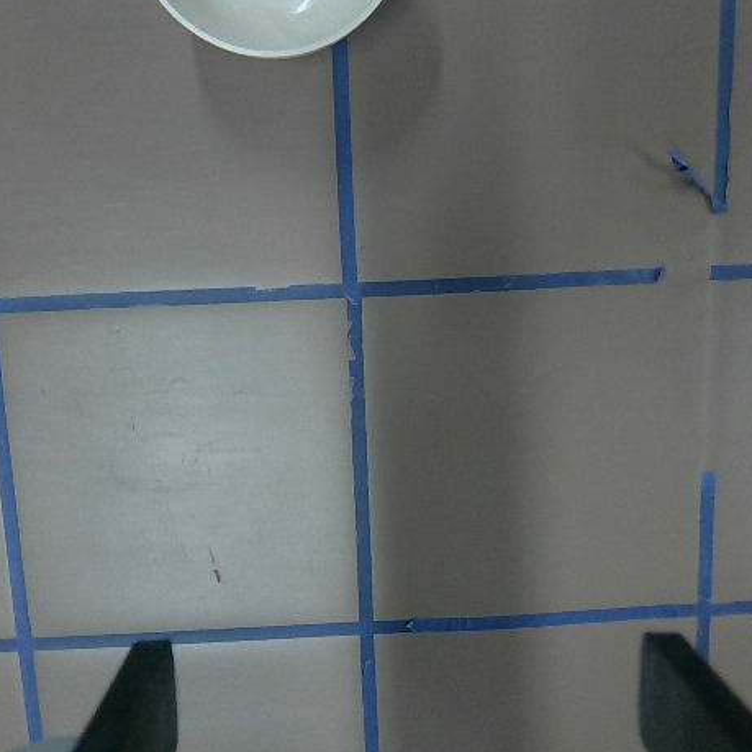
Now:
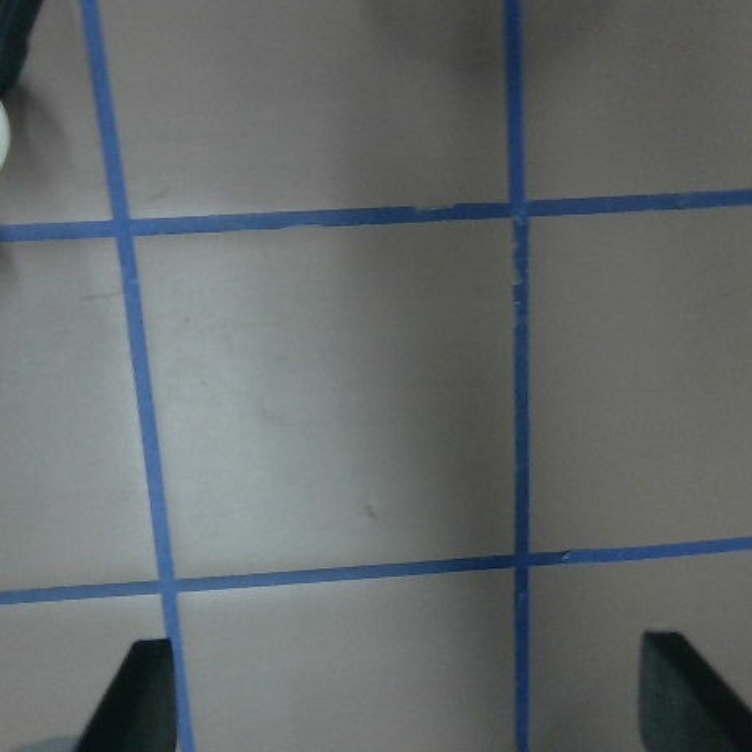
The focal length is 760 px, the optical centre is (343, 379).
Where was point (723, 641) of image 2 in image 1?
[578, 716]
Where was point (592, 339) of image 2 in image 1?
[427, 414]
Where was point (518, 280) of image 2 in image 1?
[354, 356]
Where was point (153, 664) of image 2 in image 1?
on the gripper
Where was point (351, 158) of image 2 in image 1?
[193, 245]
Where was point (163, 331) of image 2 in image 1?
[21, 400]
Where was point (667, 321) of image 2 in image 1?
[499, 398]
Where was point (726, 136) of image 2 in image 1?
[544, 228]
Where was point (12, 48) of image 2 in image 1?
out of view
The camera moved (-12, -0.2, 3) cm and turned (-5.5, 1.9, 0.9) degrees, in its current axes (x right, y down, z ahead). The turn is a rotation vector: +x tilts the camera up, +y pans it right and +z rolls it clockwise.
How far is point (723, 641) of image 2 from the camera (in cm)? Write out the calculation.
Same point in image 1: (578, 716)
Lens distortion: small
With the camera's turn undone = (578, 716) rotated by (5.5, -1.9, -0.9) degrees = (547, 626)
Parallax in x = 547 - 723 = -176 px
Pixels from centre = 547 - 343 = 204 px
Depth = (focal length · move right - pixels from centre · move ahead) / parallax = (760 · (-12) - 204 · 3) / (-176) = (-9120 - 612) / (-176) = -9732 / (-176) = 55.3 cm
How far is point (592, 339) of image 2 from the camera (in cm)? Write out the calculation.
Same point in image 1: (427, 414)
Lens distortion: small
With the camera's turn undone = (427, 414) rotated by (5.5, -1.9, -0.9) degrees = (402, 340)
Parallax in x = 402 - 592 = -190 px
Pixels from centre = 402 - 343 = 59 px
Depth = (focal length · move right - pixels from centre · move ahead) / parallax = (760 · (-12) - 59 · 3) / (-190) = (-9120 - 177) / (-190) = -9297 / (-190) = 48.9 cm
